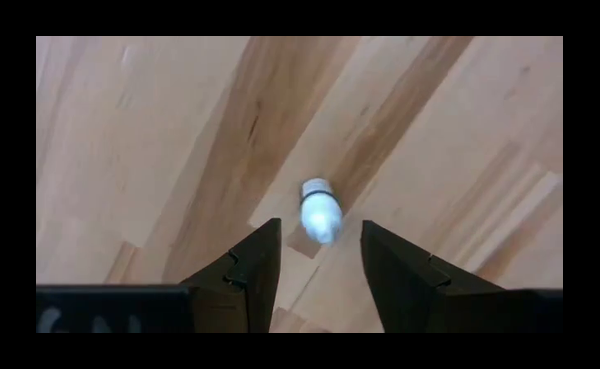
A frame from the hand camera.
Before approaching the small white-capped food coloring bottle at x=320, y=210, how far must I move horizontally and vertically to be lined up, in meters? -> Left by 0.003 m / up by 0.010 m
